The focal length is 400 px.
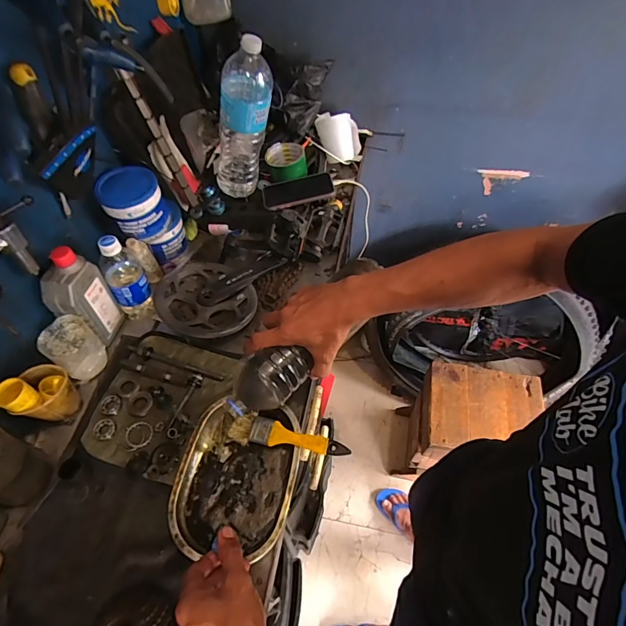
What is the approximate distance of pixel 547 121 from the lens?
93.5cm

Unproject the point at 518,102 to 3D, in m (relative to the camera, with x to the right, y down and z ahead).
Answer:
(0.478, -0.491, 0.921)

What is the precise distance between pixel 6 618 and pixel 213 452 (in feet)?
0.932

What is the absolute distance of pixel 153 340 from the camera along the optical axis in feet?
2.291

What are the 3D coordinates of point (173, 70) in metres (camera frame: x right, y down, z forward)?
(-0.287, -0.499, 0.814)

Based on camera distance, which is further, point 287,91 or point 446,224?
point 446,224

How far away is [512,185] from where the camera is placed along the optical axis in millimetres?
1091

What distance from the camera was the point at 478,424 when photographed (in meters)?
1.060

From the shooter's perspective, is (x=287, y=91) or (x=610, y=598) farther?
(x=287, y=91)

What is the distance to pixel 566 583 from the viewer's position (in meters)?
0.228

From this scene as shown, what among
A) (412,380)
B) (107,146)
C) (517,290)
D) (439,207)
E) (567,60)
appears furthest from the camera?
(412,380)

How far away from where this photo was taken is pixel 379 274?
47.9 cm

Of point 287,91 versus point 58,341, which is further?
point 287,91

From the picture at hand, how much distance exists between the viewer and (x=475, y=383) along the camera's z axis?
3.665 ft

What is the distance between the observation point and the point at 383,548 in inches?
48.66

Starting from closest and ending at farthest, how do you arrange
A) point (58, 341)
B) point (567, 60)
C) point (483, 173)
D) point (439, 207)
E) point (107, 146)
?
point (58, 341)
point (107, 146)
point (567, 60)
point (483, 173)
point (439, 207)

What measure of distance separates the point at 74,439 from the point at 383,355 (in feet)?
3.346

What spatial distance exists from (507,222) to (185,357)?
1.015 meters

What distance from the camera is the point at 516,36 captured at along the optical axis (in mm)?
864

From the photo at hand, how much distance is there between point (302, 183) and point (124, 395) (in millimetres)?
549

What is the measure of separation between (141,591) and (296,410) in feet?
0.973

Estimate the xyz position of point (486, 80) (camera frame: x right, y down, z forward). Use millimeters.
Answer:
(401, -537, 913)

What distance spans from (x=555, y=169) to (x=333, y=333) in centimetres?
91.4
